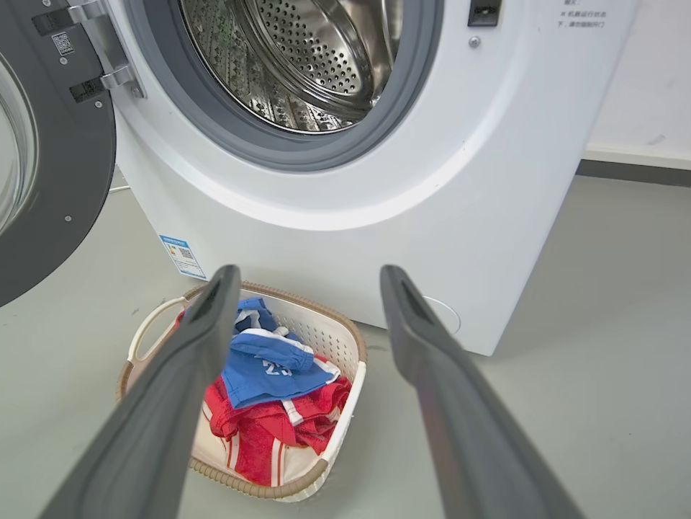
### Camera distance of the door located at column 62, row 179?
396 millimetres

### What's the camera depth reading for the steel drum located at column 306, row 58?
705 millimetres

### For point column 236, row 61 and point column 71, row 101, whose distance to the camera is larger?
point column 236, row 61

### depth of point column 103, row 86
399 millimetres

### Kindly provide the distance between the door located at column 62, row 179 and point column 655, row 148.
1120 millimetres

